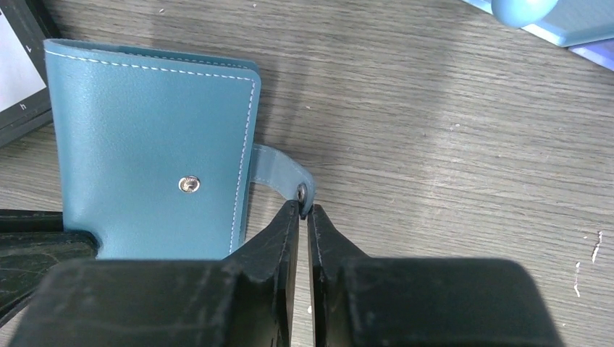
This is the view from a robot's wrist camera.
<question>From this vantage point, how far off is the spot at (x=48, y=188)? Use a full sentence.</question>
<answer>From the viewpoint of this photo, the spot at (x=48, y=188) is 19.2 centimeters away.</answer>
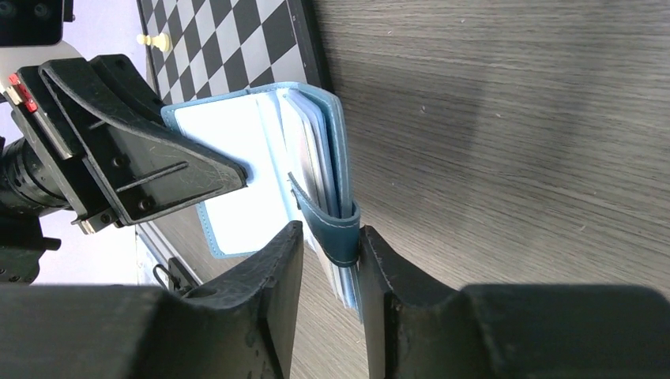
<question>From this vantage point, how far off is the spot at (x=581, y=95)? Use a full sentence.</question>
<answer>From the viewpoint of this photo, the spot at (x=581, y=95) is 14.9 centimeters away.</answer>
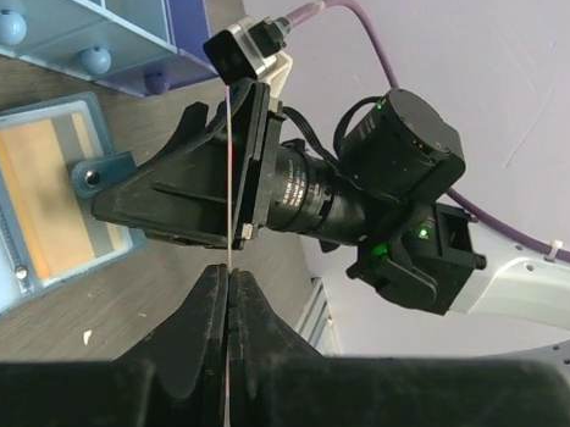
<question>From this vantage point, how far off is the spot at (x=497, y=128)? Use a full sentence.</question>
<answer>From the viewpoint of this photo, the spot at (x=497, y=128) is 75.0 centimeters away.</answer>
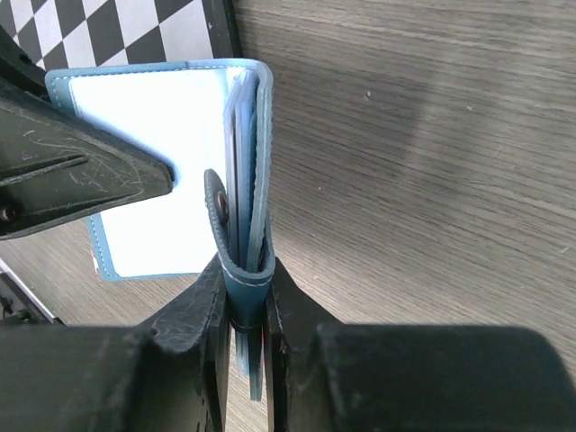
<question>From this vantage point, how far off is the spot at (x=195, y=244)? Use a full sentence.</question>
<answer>From the viewpoint of this photo, the spot at (x=195, y=244) is 18.4 centimeters away.</answer>
